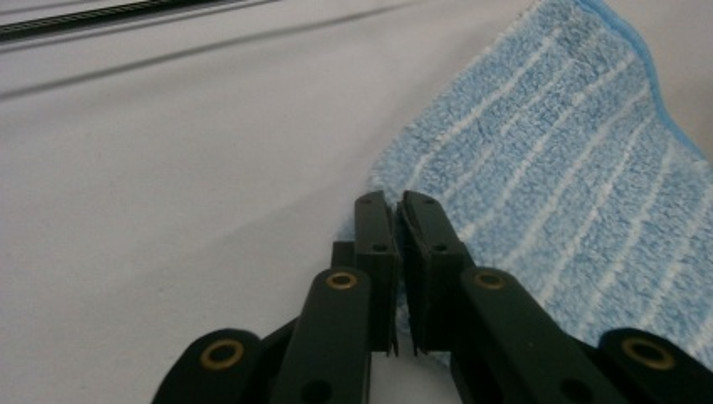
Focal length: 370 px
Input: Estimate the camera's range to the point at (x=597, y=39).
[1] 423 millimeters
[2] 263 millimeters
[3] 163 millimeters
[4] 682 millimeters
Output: [3]
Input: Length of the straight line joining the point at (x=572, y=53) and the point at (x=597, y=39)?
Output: 15 millimeters
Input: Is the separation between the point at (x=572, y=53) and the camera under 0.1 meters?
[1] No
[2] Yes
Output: [1]
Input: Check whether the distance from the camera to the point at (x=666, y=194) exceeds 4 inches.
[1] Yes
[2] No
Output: [1]
